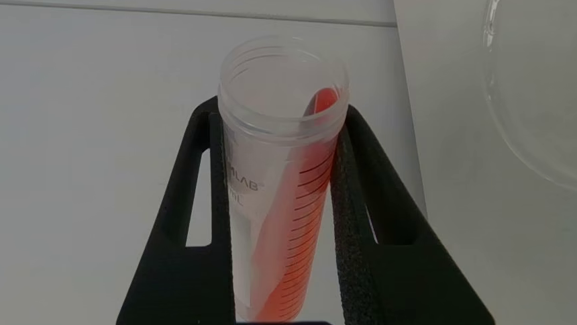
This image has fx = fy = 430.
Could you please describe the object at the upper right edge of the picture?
A clear, round-edged object, partly in view
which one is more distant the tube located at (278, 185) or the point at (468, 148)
point at (468, 148)
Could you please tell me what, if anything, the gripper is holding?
The gripper is holding a clear tube with a red object inside it.
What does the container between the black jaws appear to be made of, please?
Clear plastic
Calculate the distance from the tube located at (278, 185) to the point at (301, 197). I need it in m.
0.009
